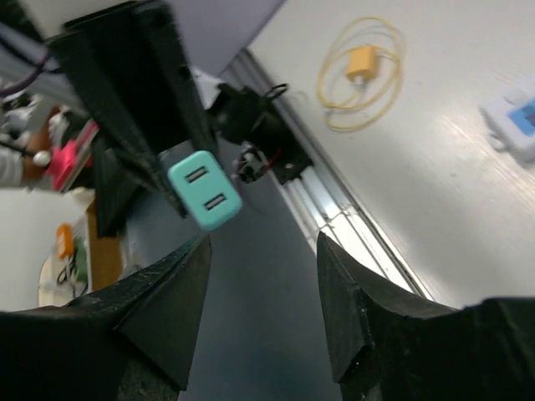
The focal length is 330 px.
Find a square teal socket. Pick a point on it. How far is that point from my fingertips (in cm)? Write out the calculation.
Where the fingertips would meet: at (262, 239), depth ≈ 14.9 cm
Square teal socket: at (211, 198), depth ≈ 17.5 cm
Forward = object depth - fingertip depth = 17.5 - 14.9 = 2.6 cm
Right of the fingertips ≈ -2.8 cm
Down from the fingertips ≈ -1.9 cm
Distance = sqrt(forward^2 + right^2 + down^2) = sqrt(2.6^2 + (-2.8)^2 + (-1.9)^2) = 4.3 cm
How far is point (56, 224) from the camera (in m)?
1.579
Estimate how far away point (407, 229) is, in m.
0.416
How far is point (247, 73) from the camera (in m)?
0.728
